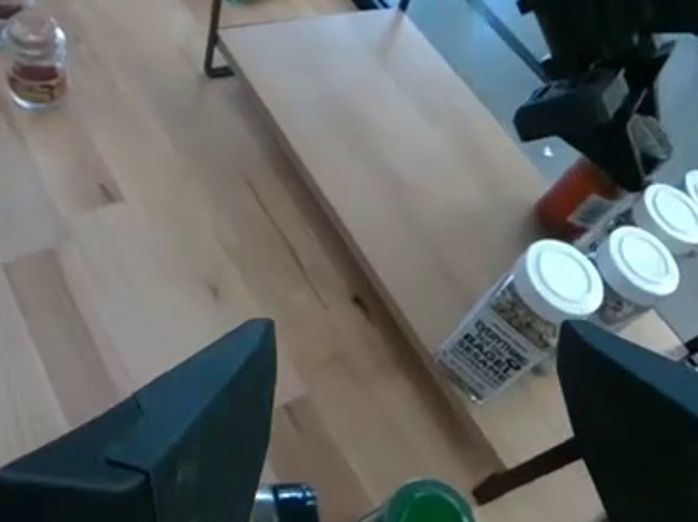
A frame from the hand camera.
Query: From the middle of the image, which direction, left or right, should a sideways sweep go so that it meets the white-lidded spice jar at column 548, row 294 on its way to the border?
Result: Right
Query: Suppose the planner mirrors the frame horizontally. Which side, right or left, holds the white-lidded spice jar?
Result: Left
